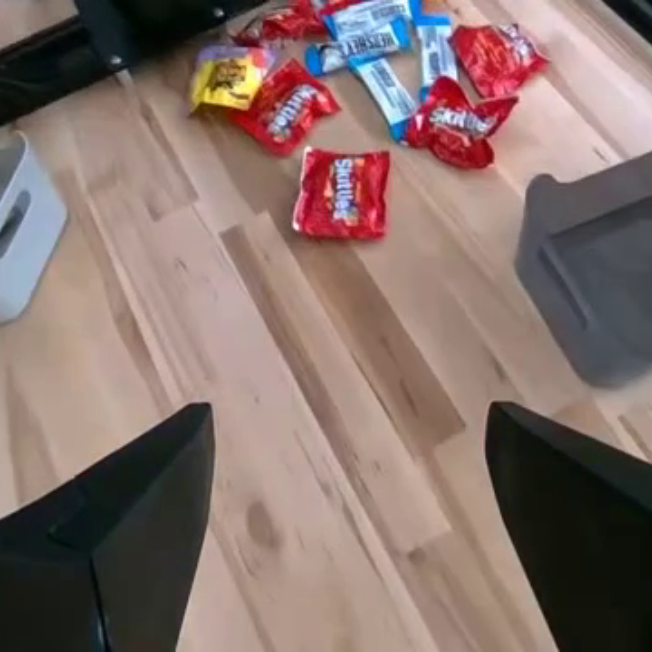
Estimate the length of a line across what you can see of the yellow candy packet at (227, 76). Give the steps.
True span ≈ 6.7 cm
Opposite edges: (192, 76), (265, 76)
Span in the image = 265 − 192 = 73 px
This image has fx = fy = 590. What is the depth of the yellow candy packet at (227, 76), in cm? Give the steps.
Distance from the camera = focal length × true span / span in the image = 590 × 6.7 / 73 = 54.2 cm
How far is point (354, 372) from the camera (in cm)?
42.1
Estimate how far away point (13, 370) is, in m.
0.453
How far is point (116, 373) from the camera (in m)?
0.442
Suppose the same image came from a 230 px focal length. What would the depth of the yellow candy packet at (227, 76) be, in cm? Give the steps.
Distance from the camera = focal length × true span / span in the image = 230 × 6.7 / 73 = 21.1 cm
